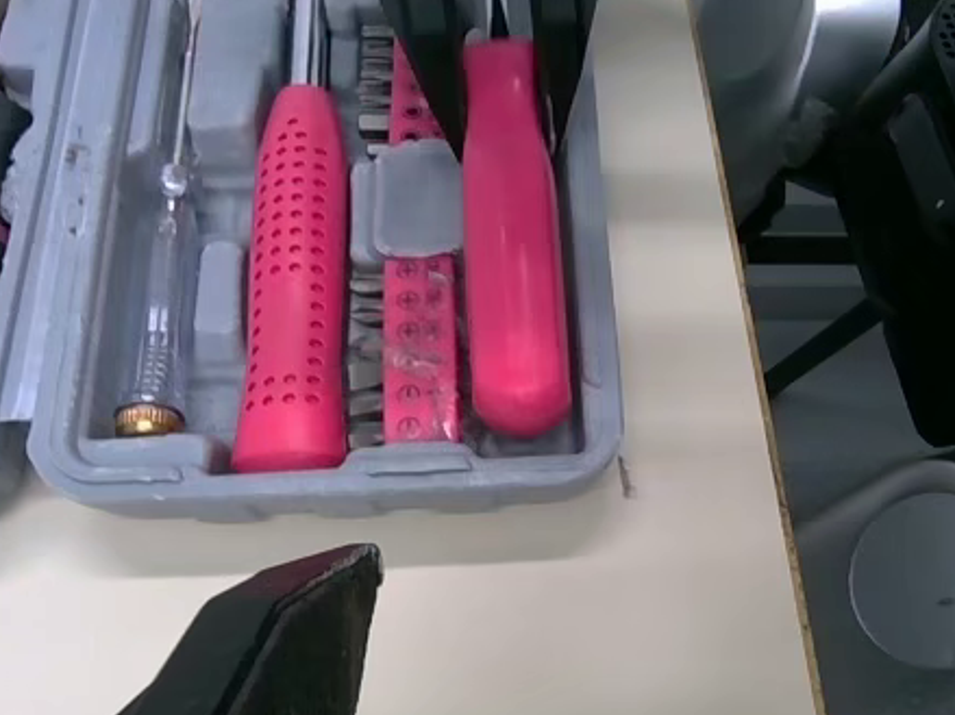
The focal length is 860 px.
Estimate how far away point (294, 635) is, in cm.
7.4
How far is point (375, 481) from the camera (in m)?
0.168
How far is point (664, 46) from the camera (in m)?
0.246
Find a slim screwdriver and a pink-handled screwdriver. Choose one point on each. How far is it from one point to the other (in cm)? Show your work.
Slim screwdriver: pixel (155, 398), depth ≈ 17.8 cm
Pink-handled screwdriver: pixel (290, 427), depth ≈ 17.2 cm
Offset across the image ≈ 3.1 cm
Depth offset = 17.8 - 17.2 = 0.6 cm
Distance = √(offset across the image² + depth offset²) = √(3.1² + 0.6²) = 3.2 cm
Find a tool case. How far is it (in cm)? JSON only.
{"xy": [88, 57], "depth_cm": 20.2}
